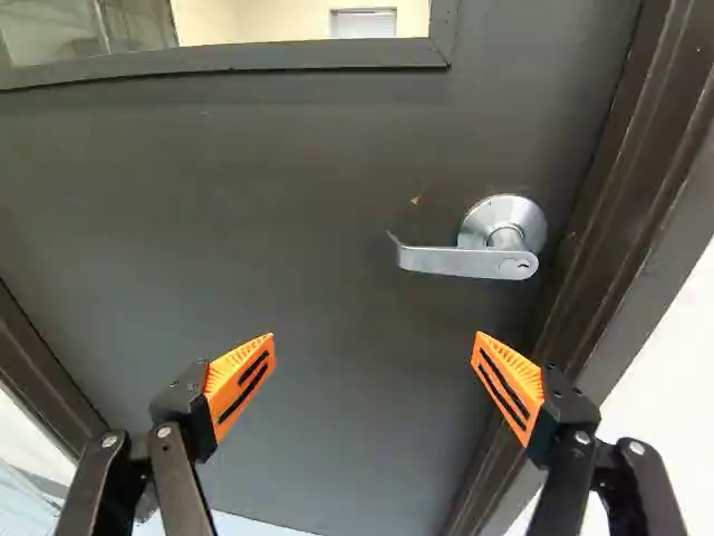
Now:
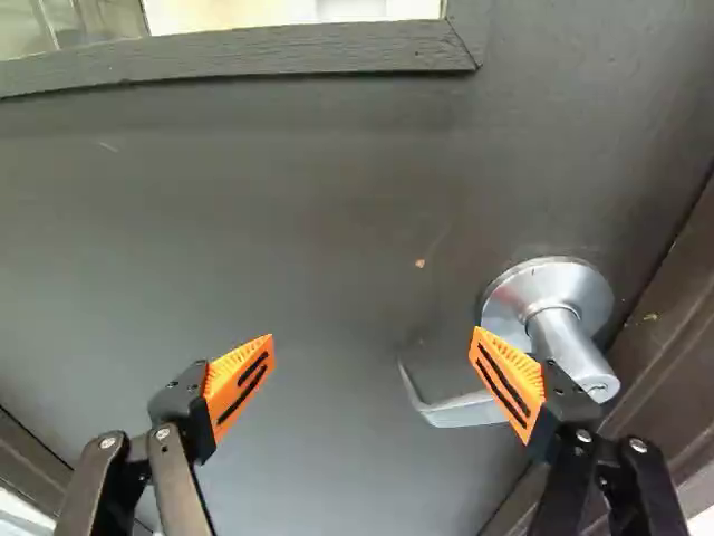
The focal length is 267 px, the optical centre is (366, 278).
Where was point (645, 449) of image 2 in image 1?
on the gripper
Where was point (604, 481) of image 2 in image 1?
on the gripper
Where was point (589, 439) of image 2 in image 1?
on the gripper
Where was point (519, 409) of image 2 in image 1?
on the gripper
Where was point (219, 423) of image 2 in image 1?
on the gripper
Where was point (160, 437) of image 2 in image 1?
on the gripper
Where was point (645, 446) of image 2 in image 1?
on the gripper
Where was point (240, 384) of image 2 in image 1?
on the gripper
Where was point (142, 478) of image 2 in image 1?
on the gripper
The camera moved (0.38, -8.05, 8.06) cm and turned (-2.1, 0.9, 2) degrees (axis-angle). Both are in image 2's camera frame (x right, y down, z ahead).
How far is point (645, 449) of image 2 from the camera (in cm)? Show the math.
Match in image 1: it moves with the camera, so can't triangulate
Depth by eye: about 9.6 cm
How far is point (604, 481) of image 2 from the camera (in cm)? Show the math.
Match in image 1: it moves with the camera, so can't triangulate
Depth by eye: about 10.1 cm
